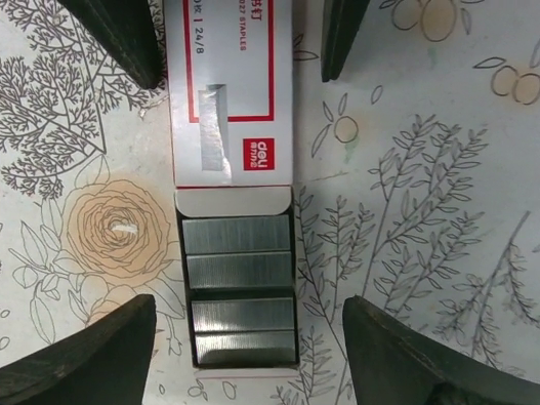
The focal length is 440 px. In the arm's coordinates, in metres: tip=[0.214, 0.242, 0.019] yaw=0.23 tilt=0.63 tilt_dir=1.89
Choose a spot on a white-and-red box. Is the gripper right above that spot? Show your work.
White-and-red box: at (226, 35)
Where the gripper would land: (250, 298)
Gap right in the picture ≈ -0.006 m
Gap up in the picture ≈ 0.084 m
Picture right, in the arm's axes = (cos(yaw), sin(yaw)) = (cos(0.23), sin(0.23)) = (0.974, 0.228)
Picture up, in the arm's axes = (-sin(yaw), cos(yaw)) = (-0.228, 0.974)
Move = gap right * picture right + gap up * picture up = -0.006 * (0.974, 0.228) + 0.084 * (-0.228, 0.974) = (-0.025, 0.080) m
New position = tip + move = (0.214, 0.242) + (-0.025, 0.080) = (0.189, 0.322) m
Distance to move = sqrt((-0.025)^2 + 0.080^2) = 0.084 m
Lined up (within 0.02 m)? 0.084 >= 0.02, so no
